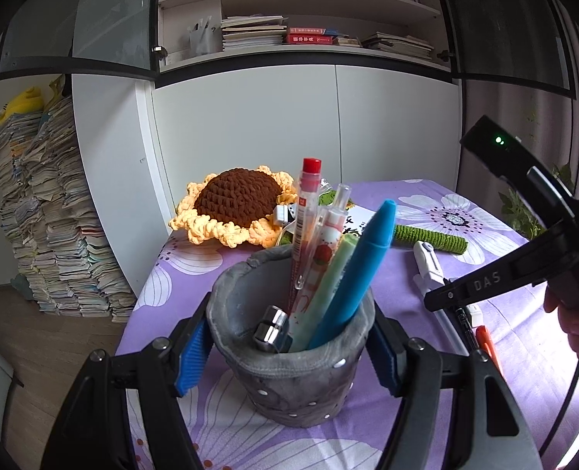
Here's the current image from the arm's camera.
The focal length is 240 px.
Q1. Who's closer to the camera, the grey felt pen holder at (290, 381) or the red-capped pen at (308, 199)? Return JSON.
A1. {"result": "grey felt pen holder"}

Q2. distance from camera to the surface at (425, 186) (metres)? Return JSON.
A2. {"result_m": 0.468}

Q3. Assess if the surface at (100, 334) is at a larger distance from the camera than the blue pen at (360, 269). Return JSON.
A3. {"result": true}

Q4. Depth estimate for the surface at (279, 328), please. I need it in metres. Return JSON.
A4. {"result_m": 0.083}

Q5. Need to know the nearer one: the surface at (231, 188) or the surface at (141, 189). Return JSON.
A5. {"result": "surface at (231, 188)"}

